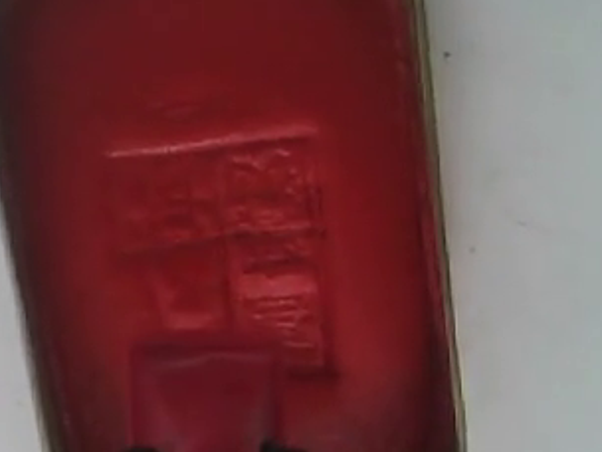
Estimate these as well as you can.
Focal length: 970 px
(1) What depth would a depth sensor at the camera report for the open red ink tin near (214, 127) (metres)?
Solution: 0.196
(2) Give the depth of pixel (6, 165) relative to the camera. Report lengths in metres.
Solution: 0.195
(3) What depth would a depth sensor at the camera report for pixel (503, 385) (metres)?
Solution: 0.216
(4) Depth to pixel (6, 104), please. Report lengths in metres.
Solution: 0.193
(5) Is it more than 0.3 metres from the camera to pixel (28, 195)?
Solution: Nope
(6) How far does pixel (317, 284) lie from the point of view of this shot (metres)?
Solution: 0.202
